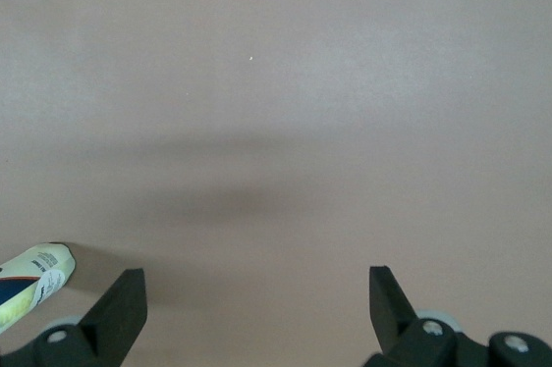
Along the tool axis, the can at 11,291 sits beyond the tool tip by 272 millimetres.
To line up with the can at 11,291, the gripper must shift left.
